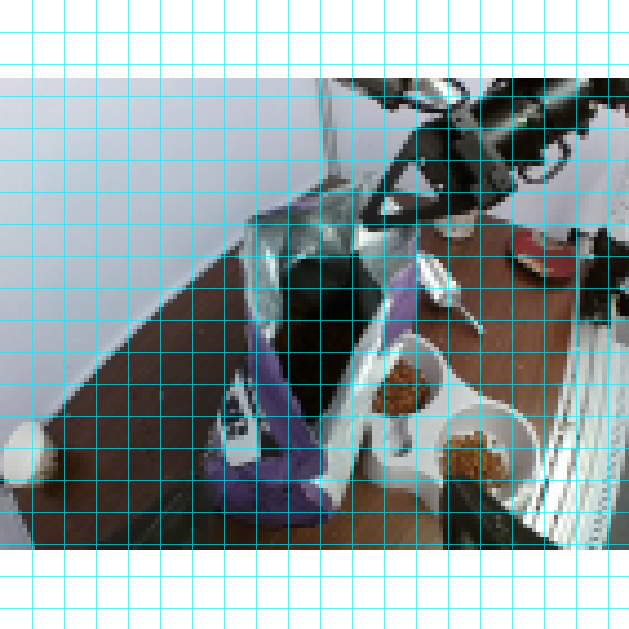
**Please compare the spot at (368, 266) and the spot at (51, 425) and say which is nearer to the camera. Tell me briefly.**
The spot at (368, 266).

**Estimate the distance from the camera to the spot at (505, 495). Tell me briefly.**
It's 12.2 inches away.

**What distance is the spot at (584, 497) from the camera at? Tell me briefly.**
Estimated at 11.4 inches.

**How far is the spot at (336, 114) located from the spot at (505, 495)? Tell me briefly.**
37.8 inches or so.

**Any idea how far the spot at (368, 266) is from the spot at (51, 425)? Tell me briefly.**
I'd say 25.0 inches.

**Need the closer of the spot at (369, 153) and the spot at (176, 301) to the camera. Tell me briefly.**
The spot at (176, 301), it seems.

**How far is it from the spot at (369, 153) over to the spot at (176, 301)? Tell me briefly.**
Estimated: 25.8 inches.

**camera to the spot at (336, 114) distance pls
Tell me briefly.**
Looks like 32.2 inches.

